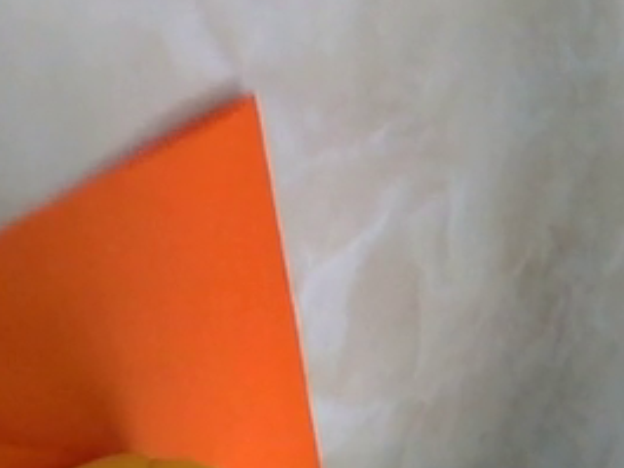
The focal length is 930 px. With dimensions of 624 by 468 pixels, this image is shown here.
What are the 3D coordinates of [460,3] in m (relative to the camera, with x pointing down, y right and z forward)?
(-0.033, 0.021, 0.135)

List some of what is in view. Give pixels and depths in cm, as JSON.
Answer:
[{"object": "paper", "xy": [88, 325], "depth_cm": 8.6}]

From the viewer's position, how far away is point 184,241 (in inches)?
3.72

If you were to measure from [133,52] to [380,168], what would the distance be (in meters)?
0.05

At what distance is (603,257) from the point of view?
0.675ft

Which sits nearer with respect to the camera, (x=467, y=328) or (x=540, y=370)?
(x=467, y=328)

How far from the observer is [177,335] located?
97mm

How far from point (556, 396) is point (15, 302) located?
0.14 metres

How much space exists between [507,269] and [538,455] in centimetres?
4.8

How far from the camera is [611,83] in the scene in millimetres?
191

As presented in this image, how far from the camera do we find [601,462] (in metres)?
0.23

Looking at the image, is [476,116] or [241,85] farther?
[476,116]

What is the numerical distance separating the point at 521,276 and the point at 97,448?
10.0cm

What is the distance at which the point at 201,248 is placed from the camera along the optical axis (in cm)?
9.7

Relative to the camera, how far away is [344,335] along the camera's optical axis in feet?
0.41

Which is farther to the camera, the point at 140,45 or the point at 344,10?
the point at 344,10

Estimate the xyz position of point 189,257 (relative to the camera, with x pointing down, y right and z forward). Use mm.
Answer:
(2, -13, 95)

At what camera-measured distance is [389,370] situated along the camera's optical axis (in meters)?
0.14
